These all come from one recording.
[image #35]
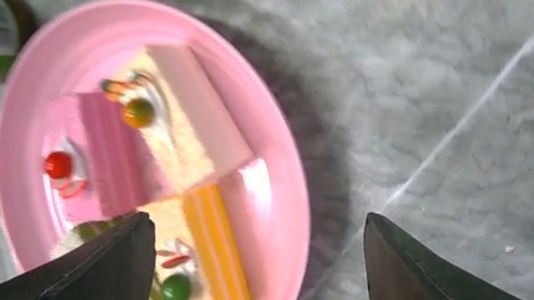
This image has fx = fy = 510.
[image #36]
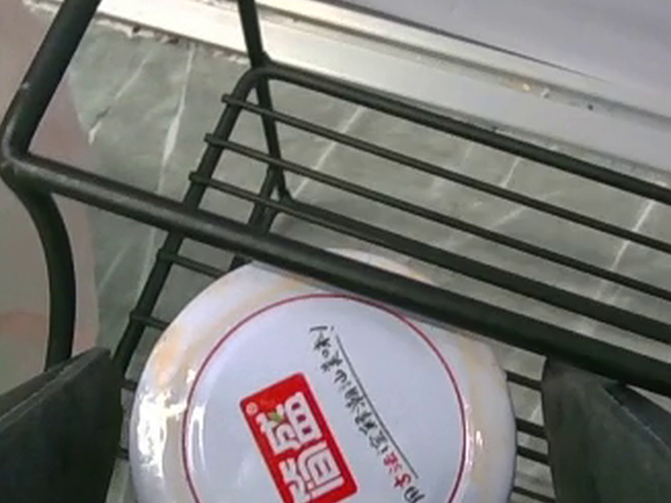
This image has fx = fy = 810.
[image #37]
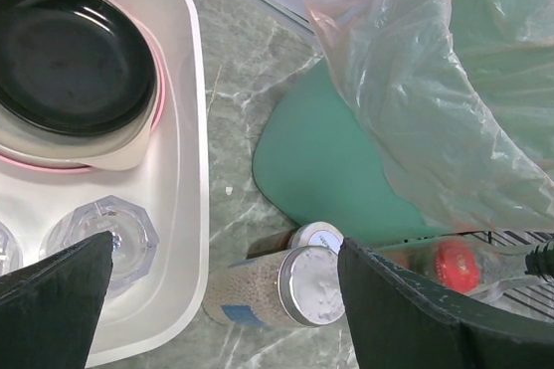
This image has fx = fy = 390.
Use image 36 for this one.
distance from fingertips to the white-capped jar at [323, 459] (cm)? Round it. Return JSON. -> {"result_cm": 3}
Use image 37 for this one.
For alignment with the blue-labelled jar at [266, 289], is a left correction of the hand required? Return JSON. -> {"result": false}
